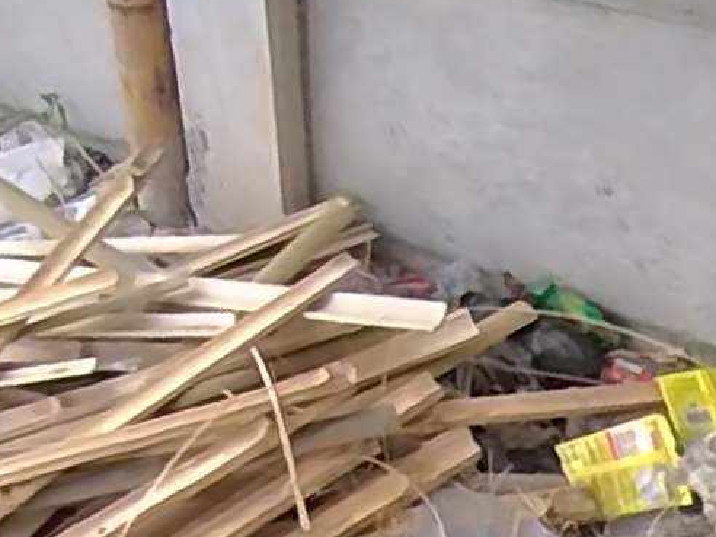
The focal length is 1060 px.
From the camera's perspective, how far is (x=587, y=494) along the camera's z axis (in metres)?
1.123

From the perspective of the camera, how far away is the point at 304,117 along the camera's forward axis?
1367mm

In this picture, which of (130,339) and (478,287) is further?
(478,287)

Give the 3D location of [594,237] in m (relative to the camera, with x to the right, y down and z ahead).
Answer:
(0.271, -0.035, 1.222)

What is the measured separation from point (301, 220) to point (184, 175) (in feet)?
0.640

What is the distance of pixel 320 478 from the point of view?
3.473 feet

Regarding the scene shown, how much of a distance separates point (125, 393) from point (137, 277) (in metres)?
0.145

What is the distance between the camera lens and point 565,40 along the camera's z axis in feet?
3.774

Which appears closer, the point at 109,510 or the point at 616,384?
the point at 109,510

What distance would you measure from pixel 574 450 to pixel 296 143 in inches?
21.03

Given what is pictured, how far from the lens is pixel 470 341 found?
119.5 centimetres

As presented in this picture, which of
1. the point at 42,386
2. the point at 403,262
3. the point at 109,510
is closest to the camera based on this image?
the point at 109,510

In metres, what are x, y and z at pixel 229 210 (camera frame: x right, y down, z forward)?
(-0.179, -0.081, 1.462)

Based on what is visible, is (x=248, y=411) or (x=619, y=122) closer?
(x=248, y=411)

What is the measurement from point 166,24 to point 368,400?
1.758 feet

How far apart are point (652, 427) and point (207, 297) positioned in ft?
1.670

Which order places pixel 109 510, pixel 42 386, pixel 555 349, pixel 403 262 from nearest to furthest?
pixel 109 510, pixel 42 386, pixel 555 349, pixel 403 262

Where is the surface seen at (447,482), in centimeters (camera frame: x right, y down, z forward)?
(9.3, 22.2, 110.0)

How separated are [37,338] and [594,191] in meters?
0.637

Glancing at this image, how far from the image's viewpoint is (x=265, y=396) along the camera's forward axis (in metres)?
1.042

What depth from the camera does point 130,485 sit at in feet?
3.383

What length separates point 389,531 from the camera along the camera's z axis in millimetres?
1067

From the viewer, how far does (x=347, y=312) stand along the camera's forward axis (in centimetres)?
111.9
